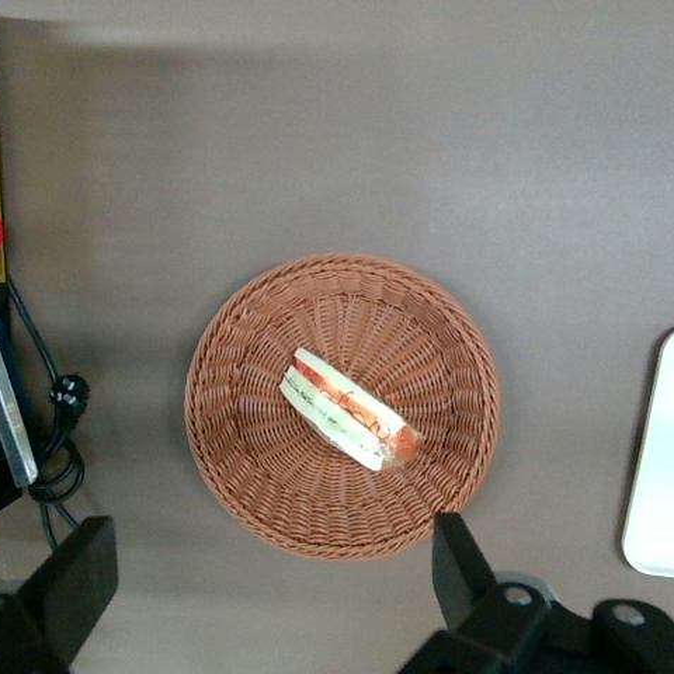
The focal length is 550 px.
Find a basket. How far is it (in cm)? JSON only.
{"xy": [245, 464], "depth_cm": 55.6}
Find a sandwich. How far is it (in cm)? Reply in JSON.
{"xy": [350, 410], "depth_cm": 47.6}
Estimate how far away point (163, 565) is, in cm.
59.6
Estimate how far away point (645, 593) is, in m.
0.58
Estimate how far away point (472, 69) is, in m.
0.51
